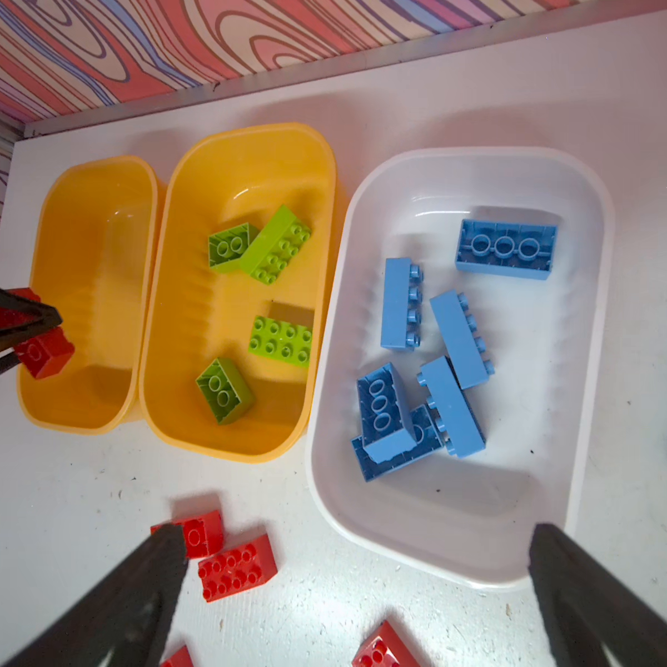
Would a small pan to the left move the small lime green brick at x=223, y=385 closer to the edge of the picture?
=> no
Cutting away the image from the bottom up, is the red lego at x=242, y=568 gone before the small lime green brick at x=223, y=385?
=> yes
